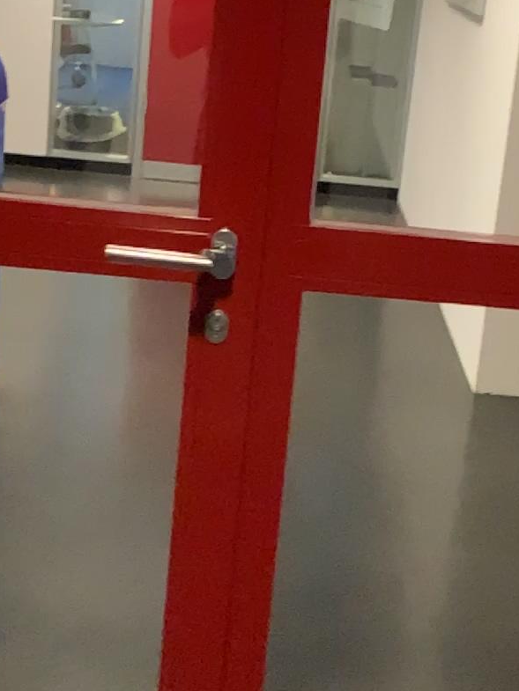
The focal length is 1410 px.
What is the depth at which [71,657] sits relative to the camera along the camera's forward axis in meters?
2.91

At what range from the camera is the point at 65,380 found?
443 centimetres

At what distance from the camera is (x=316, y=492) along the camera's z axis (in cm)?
385

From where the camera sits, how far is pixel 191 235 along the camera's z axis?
1.90 metres

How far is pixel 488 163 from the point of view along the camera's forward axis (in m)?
4.58

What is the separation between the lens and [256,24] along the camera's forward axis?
178 centimetres

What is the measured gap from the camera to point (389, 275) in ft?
6.21

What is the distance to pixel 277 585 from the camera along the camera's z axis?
3.30 m
